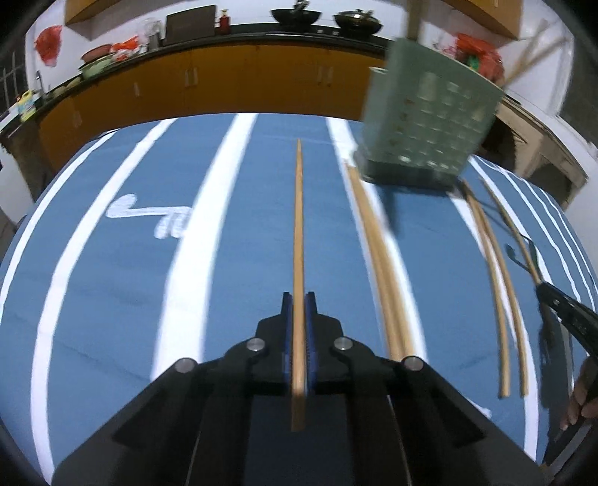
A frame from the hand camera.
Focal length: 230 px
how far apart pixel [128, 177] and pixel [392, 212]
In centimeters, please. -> They're about 27.1 centimeters apart.
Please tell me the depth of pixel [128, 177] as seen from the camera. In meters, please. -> Estimated at 0.192 meters.
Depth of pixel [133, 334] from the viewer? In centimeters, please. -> It's about 10.3 centimeters away.
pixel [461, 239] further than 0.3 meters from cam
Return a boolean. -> False
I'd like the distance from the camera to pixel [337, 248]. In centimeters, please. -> It's roughly 15.7 centimeters from the lens.
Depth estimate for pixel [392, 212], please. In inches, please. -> It's roughly 7.4 inches from the lens.
